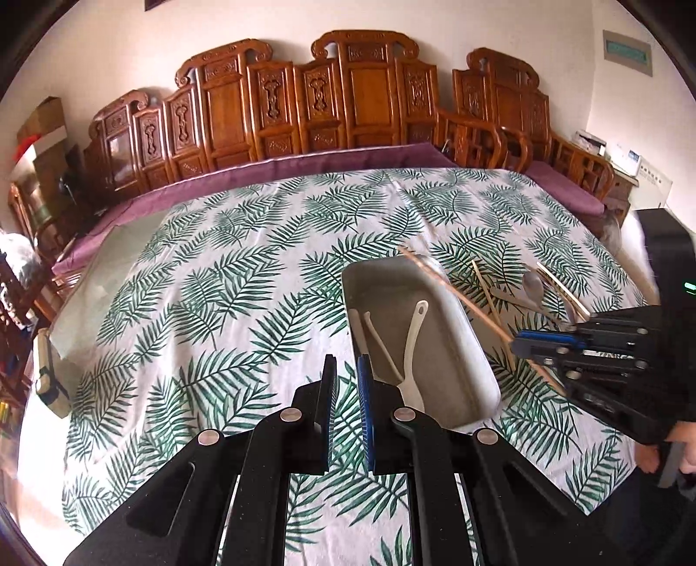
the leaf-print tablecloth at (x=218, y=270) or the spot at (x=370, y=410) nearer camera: spot at (x=370, y=410)
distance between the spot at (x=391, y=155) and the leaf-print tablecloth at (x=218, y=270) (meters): 0.956
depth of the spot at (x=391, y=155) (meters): 1.052
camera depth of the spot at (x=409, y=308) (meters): 0.331
